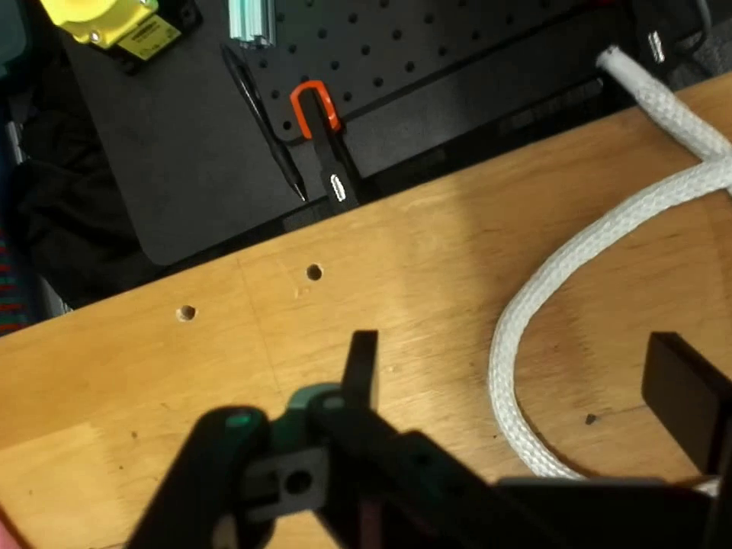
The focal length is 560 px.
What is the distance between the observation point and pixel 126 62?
1.555ft

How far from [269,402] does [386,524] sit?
0.781 feet

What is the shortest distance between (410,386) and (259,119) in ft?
0.841

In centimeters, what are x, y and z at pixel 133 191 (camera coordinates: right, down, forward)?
(-19.4, -7.0, 48.7)

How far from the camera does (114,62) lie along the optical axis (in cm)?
48.3

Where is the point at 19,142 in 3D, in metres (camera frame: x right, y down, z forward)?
(-0.814, -0.313, 1.393)

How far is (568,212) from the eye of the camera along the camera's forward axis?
27.6 cm

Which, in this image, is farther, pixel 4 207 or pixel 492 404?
pixel 4 207

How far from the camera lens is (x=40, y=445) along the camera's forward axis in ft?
1.205

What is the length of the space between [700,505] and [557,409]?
0.670 feet

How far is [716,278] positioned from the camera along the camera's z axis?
0.260 metres

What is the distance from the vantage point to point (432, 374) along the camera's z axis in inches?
11.78

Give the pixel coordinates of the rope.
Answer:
[506,366]

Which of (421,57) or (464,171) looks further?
(421,57)

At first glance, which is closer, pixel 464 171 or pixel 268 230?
pixel 464 171

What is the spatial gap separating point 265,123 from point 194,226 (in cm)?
10.4

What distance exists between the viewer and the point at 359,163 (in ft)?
1.430

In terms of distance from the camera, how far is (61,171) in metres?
1.305
